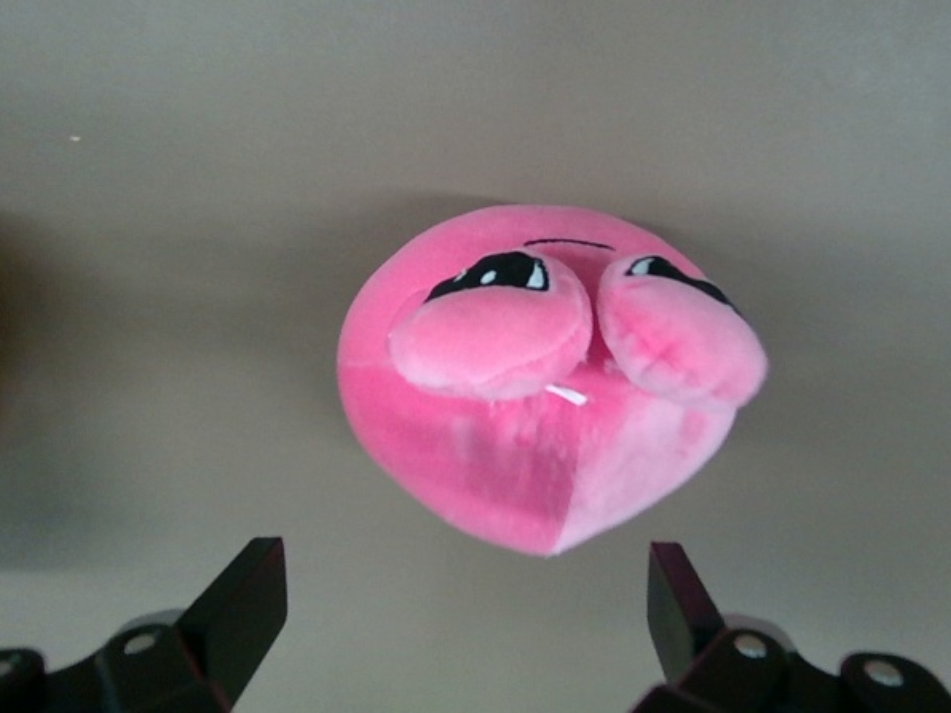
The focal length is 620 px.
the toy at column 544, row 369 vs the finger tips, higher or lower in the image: higher
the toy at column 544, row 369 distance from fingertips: 5cm
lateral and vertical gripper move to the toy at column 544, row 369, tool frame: right 2cm, up 5cm
